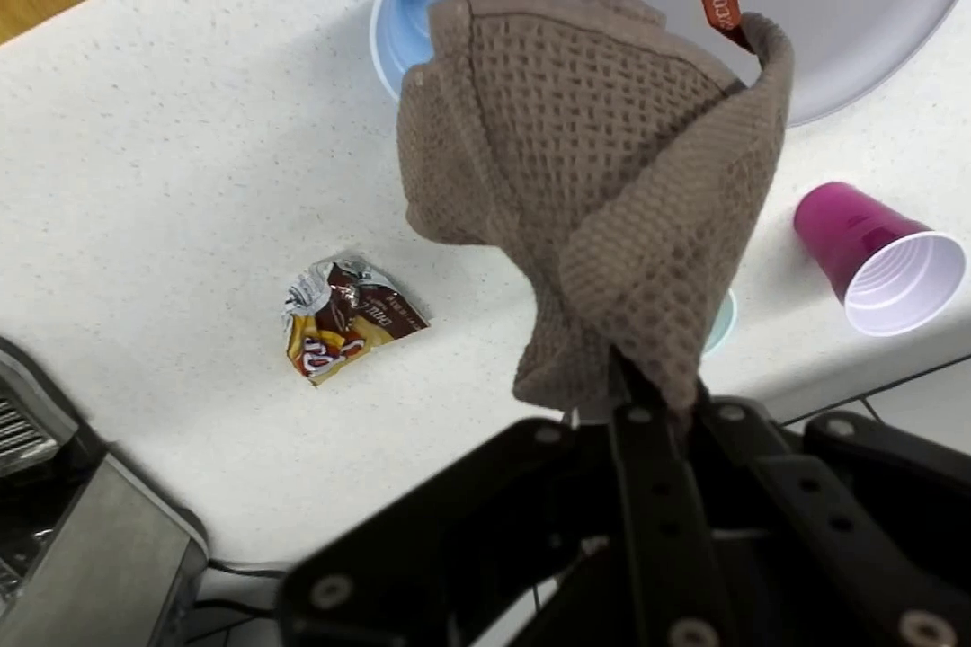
How about the crumpled foil snack wrapper seen at (x=349, y=314), does it exceed 200 millimetres across? Return a boolean.
false
Please identify which of the cloth seen at (x=595, y=163) and the crumpled foil snack wrapper seen at (x=349, y=314) is nearest the camera.
the cloth
